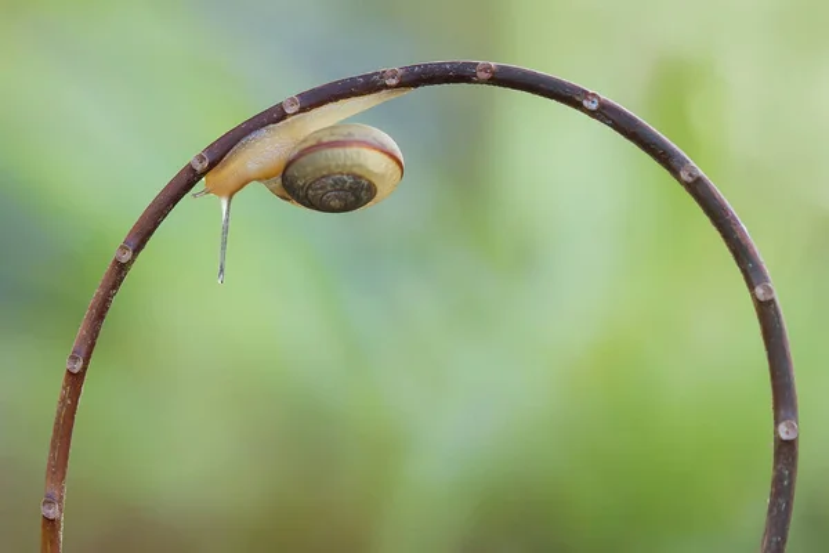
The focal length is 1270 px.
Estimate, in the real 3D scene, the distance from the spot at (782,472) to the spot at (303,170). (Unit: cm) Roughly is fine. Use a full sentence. A string stretched from the spot at (782,472) to the spot at (303,170) would measure 6 centimetres.
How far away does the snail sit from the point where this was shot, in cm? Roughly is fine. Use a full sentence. The camera is separated from the snail by 14 centimetres.
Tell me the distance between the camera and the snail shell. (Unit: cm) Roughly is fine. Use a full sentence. From the lens, the snail shell is about 14 centimetres away.
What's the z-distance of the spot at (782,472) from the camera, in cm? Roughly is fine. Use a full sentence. The spot at (782,472) appears at a camera distance of 13 centimetres.
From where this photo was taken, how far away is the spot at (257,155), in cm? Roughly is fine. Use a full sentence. The spot at (257,155) appears at a camera distance of 15 centimetres.
